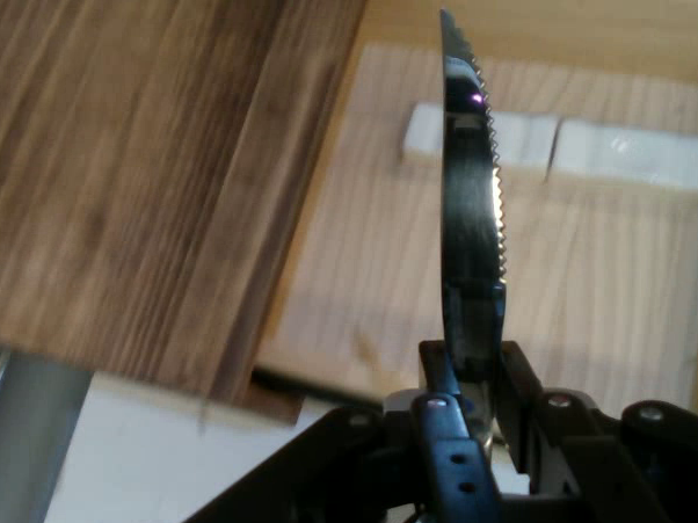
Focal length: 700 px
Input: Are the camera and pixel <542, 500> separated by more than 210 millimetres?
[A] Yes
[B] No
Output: B
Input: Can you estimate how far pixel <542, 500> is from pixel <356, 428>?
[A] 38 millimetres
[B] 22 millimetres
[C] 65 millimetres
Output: A
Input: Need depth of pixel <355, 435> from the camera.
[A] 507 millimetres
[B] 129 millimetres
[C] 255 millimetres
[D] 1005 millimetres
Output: B
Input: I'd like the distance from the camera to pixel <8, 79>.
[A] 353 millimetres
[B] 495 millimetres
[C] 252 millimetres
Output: B
